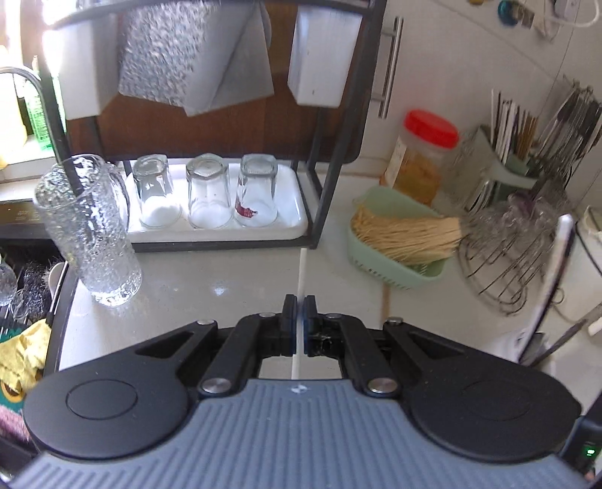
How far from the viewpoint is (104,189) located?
20.6 centimetres

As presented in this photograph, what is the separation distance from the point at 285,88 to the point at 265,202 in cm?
15.3

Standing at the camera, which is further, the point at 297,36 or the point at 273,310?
the point at 273,310

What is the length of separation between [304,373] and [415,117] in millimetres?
385

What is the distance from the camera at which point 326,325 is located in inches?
4.16

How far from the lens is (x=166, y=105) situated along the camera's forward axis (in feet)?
0.96

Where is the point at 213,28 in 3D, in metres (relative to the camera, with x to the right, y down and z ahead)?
(-0.070, -0.169, 0.175)

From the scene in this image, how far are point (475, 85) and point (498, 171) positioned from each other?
0.17m

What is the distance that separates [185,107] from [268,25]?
0.11 metres

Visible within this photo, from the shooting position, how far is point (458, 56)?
350mm

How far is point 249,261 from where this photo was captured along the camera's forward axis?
360 mm

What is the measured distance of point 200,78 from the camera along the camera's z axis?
0.21 m

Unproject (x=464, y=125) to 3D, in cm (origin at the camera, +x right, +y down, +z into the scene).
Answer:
(32.0, -21.5, 45.3)

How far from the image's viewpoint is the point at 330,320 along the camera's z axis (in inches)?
4.13

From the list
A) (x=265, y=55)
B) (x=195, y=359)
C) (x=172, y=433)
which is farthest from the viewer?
(x=265, y=55)

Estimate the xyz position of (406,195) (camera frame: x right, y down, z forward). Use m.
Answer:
(0.179, -0.068, 0.446)

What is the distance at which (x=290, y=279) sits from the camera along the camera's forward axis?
0.35 meters

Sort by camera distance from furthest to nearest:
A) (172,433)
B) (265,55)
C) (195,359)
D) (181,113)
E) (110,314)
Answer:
(181,113), (110,314), (265,55), (195,359), (172,433)

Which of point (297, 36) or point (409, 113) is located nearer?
point (297, 36)

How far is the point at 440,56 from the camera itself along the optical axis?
35.1cm

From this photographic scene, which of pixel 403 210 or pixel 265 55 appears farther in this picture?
pixel 403 210

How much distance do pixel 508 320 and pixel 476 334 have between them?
8.9 centimetres

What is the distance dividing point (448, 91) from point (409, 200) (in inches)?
8.76
